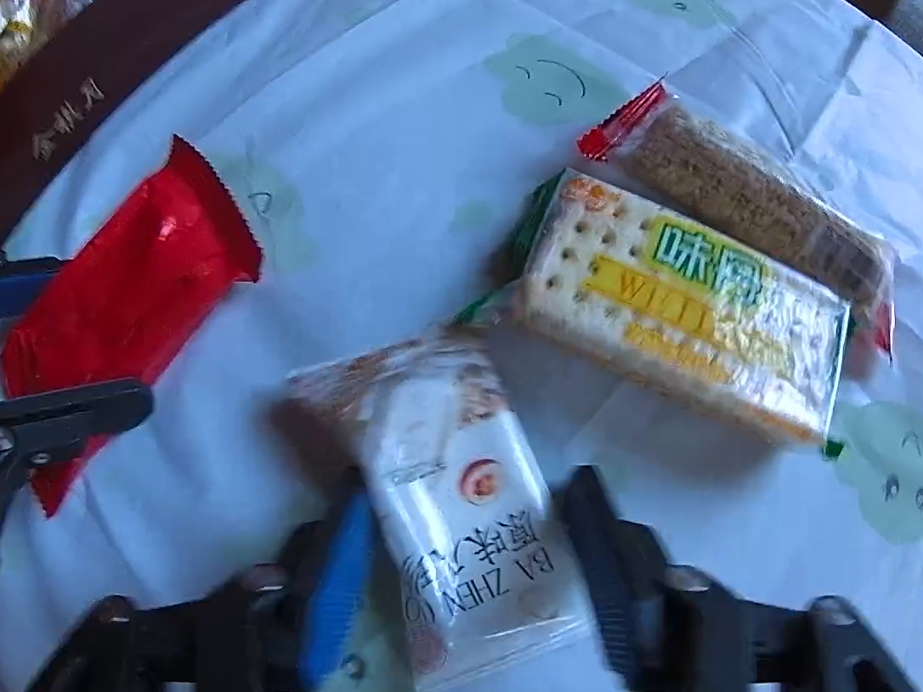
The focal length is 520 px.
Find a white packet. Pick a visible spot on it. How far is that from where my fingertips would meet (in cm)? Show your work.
Where the fingertips would meet: pixel (474, 481), depth ~ 12.9 cm
White packet: pixel (474, 541), depth ~ 10.8 cm
Forward = object depth - fingertip depth = 10.8 - 12.9 = -2.1 cm
Right of the fingertips ~ 0.0 cm
Down from the fingertips ~ 0.8 cm
Distance = sqrt(forward**2 + right**2 + down**2) = sqrt((-2.1)**2 + 0.0**2 + 0.8**2) = 2.2 cm
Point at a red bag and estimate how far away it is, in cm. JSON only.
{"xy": [121, 311], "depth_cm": 12.8}
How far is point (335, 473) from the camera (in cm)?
12.6
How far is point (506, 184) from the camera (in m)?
0.158
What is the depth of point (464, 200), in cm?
15.6
